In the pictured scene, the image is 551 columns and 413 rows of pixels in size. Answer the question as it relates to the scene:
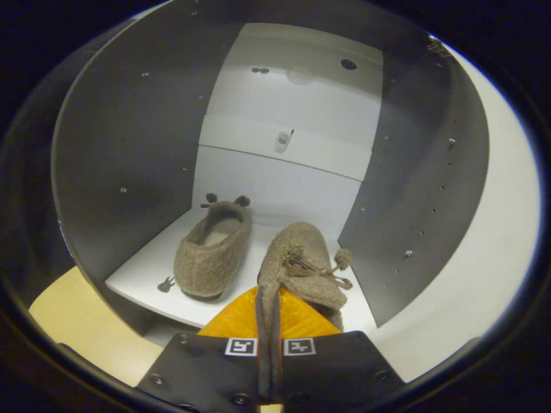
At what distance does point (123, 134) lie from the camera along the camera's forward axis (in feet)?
0.447

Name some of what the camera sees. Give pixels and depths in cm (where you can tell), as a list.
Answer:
- pale wooden floor [70, 321]
- shoe cabinet [294, 109]: 31.6 cm

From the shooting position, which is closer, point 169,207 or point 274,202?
point 169,207

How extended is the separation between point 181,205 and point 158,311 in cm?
24.6

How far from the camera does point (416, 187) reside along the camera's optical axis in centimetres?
18.4

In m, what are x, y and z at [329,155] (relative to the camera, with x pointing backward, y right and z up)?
(-0.339, 0.103, 0.114)

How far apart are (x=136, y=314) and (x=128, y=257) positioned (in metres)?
0.129

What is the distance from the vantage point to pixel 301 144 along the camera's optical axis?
1.103 ft

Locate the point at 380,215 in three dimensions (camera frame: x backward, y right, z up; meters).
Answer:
(-0.256, 0.161, -0.014)

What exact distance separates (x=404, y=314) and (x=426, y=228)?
0.104 metres

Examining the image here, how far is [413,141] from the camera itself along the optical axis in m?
0.195

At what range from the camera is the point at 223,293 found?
0.609 ft

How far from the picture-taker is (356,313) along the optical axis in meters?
0.185

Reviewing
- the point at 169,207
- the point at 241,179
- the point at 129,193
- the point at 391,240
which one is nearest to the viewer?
the point at 129,193

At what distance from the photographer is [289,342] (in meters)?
0.059

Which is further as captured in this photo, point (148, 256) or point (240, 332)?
point (148, 256)

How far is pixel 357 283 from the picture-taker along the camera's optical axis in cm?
25.0

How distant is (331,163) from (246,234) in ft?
0.746
